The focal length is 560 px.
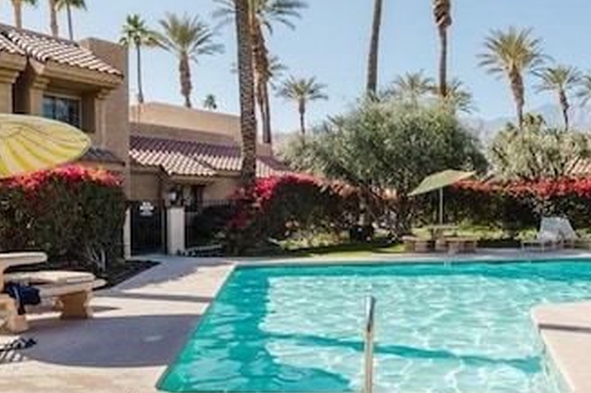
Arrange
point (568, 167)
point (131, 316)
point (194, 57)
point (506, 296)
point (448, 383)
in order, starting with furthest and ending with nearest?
1. point (194, 57)
2. point (568, 167)
3. point (506, 296)
4. point (131, 316)
5. point (448, 383)

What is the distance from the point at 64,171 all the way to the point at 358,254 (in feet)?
29.9

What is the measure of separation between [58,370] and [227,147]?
29.6m

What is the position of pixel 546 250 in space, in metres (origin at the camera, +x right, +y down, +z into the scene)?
(8.83, 1.91, 18.47)

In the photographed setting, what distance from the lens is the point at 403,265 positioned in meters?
16.7

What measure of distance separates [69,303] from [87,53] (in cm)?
1948

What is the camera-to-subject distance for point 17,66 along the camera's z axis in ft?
70.9

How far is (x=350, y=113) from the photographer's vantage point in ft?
71.4

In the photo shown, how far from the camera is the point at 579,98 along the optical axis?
55.5 metres

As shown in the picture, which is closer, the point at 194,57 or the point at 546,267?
the point at 546,267

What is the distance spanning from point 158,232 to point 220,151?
13.5 meters

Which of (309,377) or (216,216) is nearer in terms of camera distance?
(309,377)

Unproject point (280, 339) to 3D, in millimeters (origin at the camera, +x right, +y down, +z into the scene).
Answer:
(-218, 2391, 9327)

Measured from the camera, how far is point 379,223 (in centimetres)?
2351

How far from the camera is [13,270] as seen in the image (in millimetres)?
12802

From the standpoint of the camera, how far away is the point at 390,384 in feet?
23.0

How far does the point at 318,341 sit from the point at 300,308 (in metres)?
2.51

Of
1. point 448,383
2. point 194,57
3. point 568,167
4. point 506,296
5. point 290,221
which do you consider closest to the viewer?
point 448,383

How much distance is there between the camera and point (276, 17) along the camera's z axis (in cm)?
4145

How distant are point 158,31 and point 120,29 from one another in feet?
25.0

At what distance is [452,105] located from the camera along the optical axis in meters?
21.4

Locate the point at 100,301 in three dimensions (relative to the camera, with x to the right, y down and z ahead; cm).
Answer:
(-340, 189, 1044)

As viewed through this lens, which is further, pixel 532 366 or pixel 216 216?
pixel 216 216
